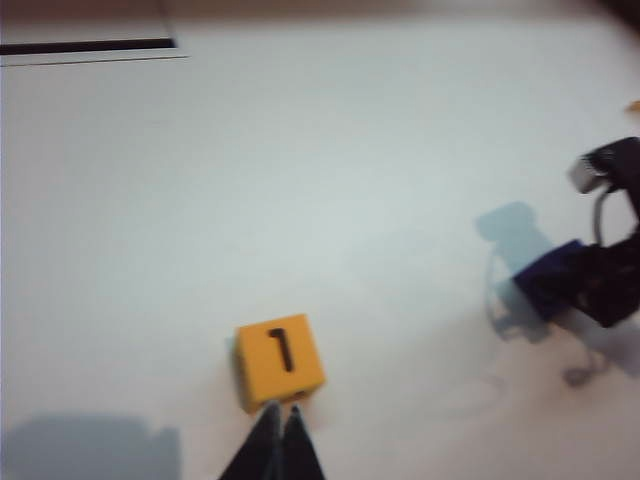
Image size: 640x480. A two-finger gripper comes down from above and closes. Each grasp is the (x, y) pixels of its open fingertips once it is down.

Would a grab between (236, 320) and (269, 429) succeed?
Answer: Yes

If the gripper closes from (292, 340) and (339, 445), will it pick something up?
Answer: No

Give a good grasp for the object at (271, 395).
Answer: [[224, 379], [320, 354]]

